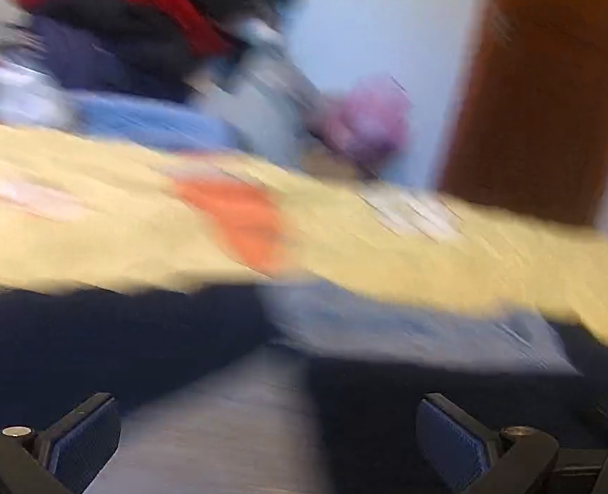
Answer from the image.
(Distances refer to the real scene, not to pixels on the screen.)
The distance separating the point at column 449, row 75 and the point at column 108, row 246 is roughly 210.9 centimetres.
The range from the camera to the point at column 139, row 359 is 23.3 centimetres.
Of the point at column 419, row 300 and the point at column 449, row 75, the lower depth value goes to the point at column 419, row 300.
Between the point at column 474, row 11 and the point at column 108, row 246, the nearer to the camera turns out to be the point at column 108, row 246.
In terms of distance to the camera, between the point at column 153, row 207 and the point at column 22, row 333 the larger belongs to the point at column 153, row 207.
